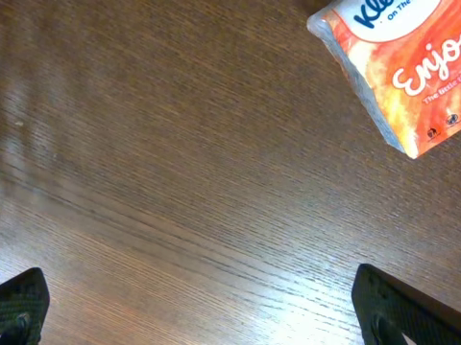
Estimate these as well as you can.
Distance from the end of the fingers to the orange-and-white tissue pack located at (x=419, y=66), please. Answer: About 11.4 cm.
